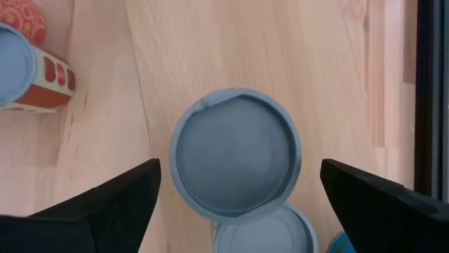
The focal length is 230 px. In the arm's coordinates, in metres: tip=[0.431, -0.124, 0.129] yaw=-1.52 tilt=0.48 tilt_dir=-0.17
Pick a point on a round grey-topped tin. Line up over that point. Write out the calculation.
Round grey-topped tin: at (236, 147)
Going straight down, the gripper lands at: (241, 165)
Gap right in the image ≈ -0.003 m
Gap up in the image ≈ 0.009 m
Image right, in the arm's axes = (cos(yaw), sin(yaw)) = (cos(-1.52), sin(-1.52)) = (0.051, -0.999)
Image up, in the arm's axes = (-sin(yaw), cos(yaw)) = (0.999, 0.051)
Move = gap right * image right + gap up * image up = -0.003 * (0.051, -0.999) + 0.009 * (0.999, 0.051) = (0.009, 0.003) m
Target = tip + move = (0.431, -0.124) + (0.009, 0.003) = (0.440, -0.121) m
Length of the move = sqrt(0.009^2 + 0.003^2) = 0.009 m
Already lined up (within 0.02 m)? 0.009 < 0.02, so yes
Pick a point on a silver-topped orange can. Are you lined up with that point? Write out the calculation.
Silver-topped orange can: at (38, 76)
Going straight down, the gripper lands at: (241, 165)
Gap right in the image ≈ -0.144 m
Gap up in the image ≈ 0.063 m
Image right, in the arm's axes = (cos(yaw), sin(yaw)) = (cos(-1.52), sin(-1.52)) = (0.051, -0.999)
Image up, in the arm's axes = (-sin(yaw), cos(yaw)) = (0.999, 0.051)
Move = gap right * image right + gap up * image up = -0.144 * (0.051, -0.999) + 0.063 * (0.999, 0.051) = (0.056, 0.147) m
Target = tip + move = (0.431, -0.124) + (0.056, 0.147) = (0.487, 0.023) m
Length of the move = sqrt(0.056^2 + 0.147^2) = 0.157 m
Lined up (within 0.02 m)? 0.157 >= 0.02, so no
